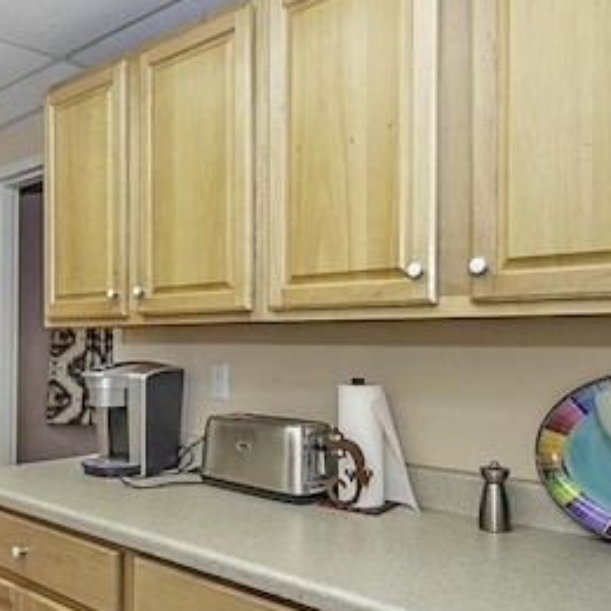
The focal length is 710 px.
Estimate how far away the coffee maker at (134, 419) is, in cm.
209.6
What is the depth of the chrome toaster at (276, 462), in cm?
176.6
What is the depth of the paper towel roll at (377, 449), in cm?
165.3
